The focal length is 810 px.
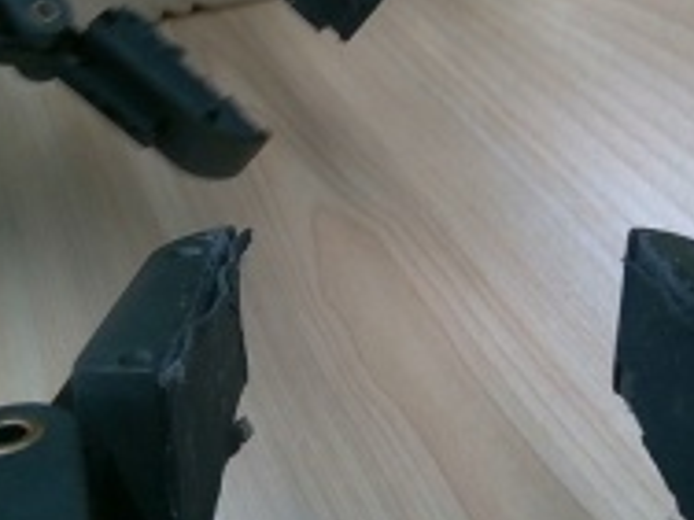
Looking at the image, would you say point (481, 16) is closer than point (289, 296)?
No

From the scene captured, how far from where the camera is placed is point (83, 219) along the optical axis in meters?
0.292

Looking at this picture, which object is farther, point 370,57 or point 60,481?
point 370,57

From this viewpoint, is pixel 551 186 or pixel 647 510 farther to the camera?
pixel 551 186

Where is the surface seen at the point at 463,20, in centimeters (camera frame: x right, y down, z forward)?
(3.8, -7.9, 26.2)

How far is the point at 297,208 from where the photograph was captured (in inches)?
9.85

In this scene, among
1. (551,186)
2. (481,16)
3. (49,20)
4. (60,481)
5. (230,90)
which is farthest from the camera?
(230,90)

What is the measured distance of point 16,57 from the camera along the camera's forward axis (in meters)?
0.154

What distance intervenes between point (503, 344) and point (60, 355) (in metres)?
0.145

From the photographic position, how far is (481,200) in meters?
0.223

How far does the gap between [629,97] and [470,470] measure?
0.111 m

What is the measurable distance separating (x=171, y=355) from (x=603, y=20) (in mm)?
205

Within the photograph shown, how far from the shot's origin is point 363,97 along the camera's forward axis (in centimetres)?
26.3

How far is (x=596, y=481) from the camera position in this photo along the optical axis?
6.83 inches

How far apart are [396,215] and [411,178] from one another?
13 mm

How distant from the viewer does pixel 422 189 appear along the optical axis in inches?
9.19

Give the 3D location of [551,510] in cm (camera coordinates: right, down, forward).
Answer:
(4.5, 5.5, 17.4)

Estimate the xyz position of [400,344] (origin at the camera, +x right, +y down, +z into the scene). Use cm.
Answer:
(1.4, 2.2, 21.1)

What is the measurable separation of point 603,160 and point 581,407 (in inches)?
2.73

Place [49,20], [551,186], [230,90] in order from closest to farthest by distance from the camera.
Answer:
[49,20] < [551,186] < [230,90]

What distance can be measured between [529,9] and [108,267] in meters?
0.162

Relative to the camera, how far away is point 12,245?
0.301m

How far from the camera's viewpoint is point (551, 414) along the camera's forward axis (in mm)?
185
